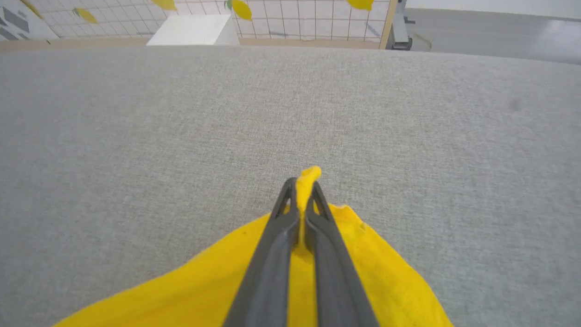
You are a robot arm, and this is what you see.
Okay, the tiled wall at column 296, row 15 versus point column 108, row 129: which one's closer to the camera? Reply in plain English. Comparing how far the tiled wall at column 296, row 15 and point column 108, row 129 are from the camera, the nearer is point column 108, row 129.
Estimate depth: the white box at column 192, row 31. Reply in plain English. The white box at column 192, row 31 sits 66.5 cm from the camera.
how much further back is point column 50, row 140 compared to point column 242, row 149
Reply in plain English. The distance from the camera to point column 50, row 140 exceeds that to point column 242, row 149 by 2.5 cm.
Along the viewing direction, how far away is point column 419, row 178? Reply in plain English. From the look of it, point column 419, row 178 is 14.0 cm from the camera.
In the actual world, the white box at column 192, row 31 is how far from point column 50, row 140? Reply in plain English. Point column 50, row 140 lies at a distance from the white box at column 192, row 31 of about 60.8 cm.
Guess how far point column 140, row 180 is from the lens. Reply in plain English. The picture puts point column 140, row 180 at a depth of 15.7 cm.
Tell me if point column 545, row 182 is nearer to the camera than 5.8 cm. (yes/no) No
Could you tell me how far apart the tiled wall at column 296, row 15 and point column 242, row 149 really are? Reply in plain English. Between the tiled wall at column 296, row 15 and point column 242, row 149, the distance is 64.3 cm.
